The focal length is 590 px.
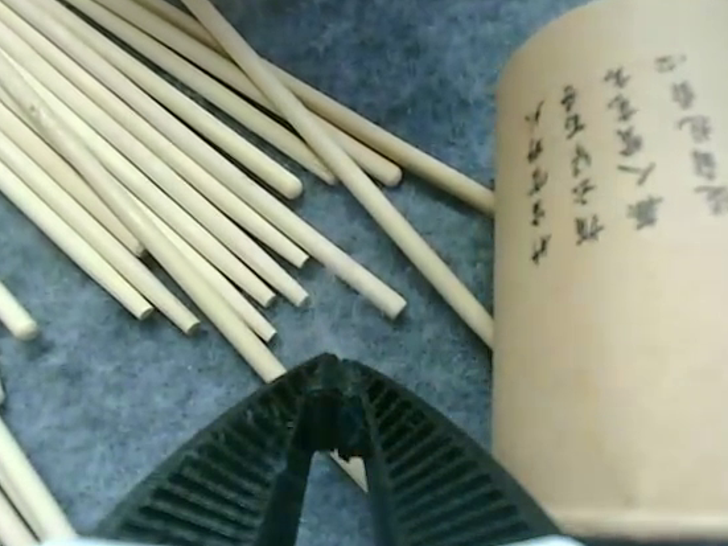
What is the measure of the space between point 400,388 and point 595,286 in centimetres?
4.3

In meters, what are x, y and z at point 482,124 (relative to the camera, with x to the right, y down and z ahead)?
(0.031, -0.039, 0.156)

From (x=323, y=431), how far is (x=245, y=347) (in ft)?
0.123

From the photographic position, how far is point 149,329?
152 mm

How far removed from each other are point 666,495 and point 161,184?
0.434ft

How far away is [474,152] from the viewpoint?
0.154 metres

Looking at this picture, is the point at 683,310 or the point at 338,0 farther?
the point at 338,0

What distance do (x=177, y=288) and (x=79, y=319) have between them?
0.027m

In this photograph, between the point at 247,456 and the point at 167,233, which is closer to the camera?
the point at 247,456

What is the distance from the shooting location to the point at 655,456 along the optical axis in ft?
0.252

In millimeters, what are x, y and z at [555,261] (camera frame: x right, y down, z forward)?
(31, -2, 95)

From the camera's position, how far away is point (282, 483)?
9.6 cm

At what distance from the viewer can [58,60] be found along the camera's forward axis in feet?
0.545

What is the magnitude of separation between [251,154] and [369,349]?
5.9cm

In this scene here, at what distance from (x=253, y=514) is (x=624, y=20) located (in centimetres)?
10.0

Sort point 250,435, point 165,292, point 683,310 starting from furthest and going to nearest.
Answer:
point 165,292 > point 250,435 > point 683,310

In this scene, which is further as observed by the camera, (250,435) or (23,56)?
(23,56)

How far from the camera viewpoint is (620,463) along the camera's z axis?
0.259 ft

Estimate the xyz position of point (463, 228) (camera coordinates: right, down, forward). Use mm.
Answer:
(25, -11, 150)

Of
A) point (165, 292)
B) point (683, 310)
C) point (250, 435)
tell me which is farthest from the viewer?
point (165, 292)

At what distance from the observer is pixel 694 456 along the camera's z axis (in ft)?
0.246

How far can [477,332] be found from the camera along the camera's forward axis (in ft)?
0.461

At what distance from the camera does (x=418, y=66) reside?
161 mm
